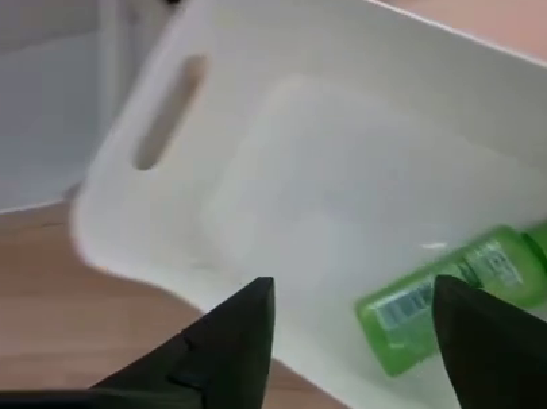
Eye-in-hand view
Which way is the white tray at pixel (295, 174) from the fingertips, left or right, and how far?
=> Left 1.0 inches
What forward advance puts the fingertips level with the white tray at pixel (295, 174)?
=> 5.6 inches
